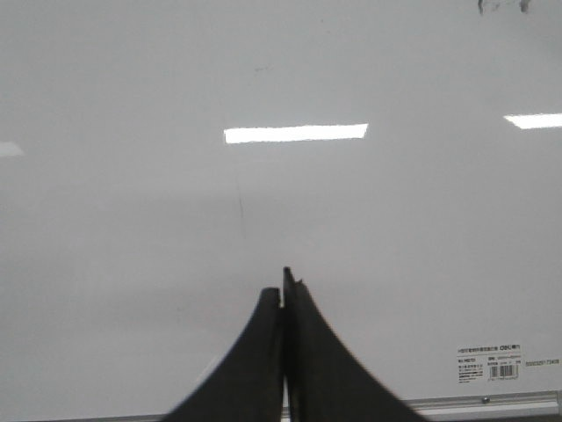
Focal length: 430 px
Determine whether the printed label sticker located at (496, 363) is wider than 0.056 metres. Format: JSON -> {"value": false}
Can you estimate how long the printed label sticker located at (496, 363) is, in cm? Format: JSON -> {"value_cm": 5.0}
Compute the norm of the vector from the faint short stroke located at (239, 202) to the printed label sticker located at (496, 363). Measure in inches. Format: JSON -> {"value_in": 8.9}
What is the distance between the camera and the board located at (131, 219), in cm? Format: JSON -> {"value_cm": 30.7}
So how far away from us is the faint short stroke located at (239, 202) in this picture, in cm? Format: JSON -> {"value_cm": 30.8}
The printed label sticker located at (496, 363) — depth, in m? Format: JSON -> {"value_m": 0.325}
